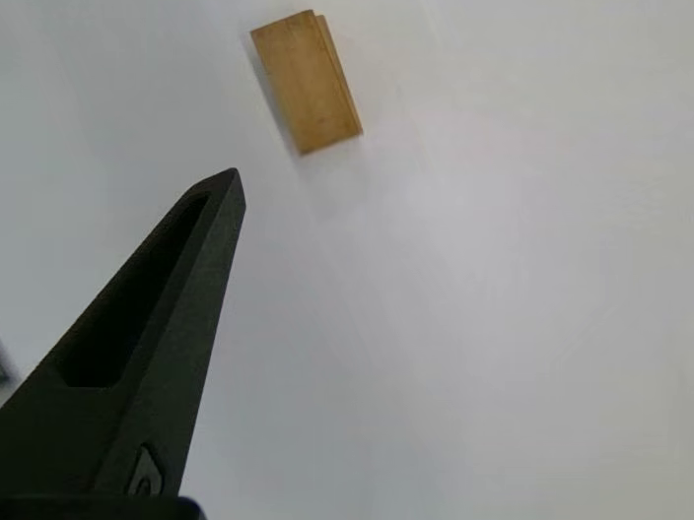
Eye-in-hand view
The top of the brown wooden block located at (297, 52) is 4.2 centimetres above the work surface.
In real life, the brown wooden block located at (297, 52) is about 6.4 centimetres long.
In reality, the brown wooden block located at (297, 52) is 3.5 centimetres wide.
